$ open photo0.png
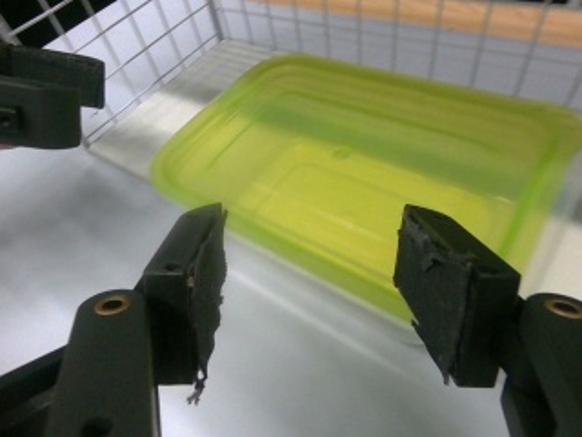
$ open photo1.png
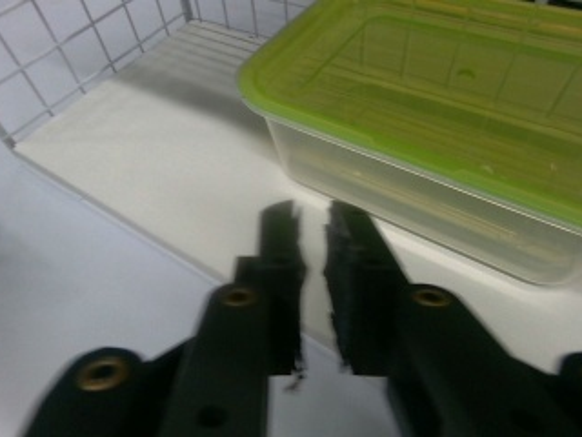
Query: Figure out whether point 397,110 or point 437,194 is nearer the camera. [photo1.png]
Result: Point 437,194 is in front.
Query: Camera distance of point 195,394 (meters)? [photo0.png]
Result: Close to 0.168 m.
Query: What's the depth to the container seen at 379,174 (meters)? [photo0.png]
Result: 0.216 m, roughly.
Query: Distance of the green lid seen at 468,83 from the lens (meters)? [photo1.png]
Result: Approximately 0.207 m.
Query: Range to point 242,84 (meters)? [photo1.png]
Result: 0.145 m from the camera.
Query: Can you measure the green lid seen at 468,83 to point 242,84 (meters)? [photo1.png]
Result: ~0.127 m
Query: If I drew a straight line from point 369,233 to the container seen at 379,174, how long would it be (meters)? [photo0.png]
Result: I'd say 0.038 m.
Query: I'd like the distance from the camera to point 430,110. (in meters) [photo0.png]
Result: Around 0.226 m.
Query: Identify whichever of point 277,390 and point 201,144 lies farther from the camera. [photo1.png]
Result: Point 201,144, I'd say.
